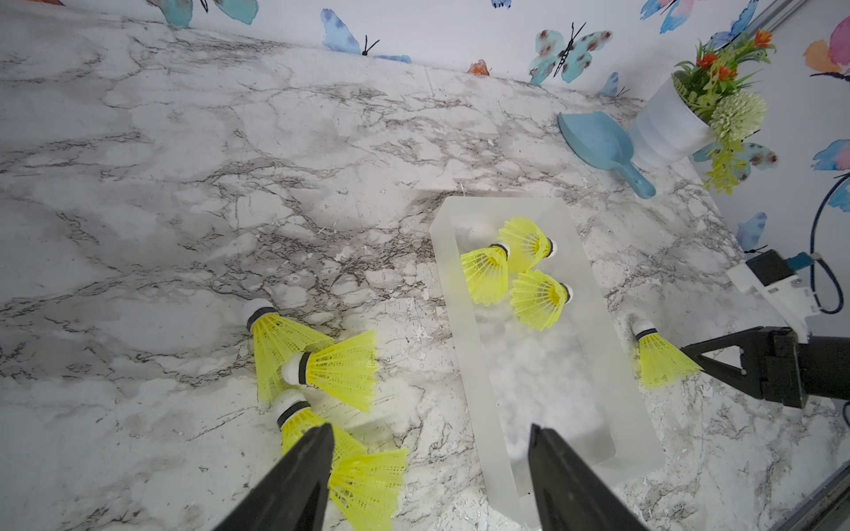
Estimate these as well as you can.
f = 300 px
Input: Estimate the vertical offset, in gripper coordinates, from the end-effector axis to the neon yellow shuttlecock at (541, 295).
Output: down 91 millimeters
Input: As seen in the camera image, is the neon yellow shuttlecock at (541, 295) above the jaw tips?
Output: yes
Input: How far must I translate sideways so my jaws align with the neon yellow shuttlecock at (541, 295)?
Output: right 129 millimeters
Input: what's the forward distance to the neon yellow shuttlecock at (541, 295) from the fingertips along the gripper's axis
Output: roughly 231 millimeters
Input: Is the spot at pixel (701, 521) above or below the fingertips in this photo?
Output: below
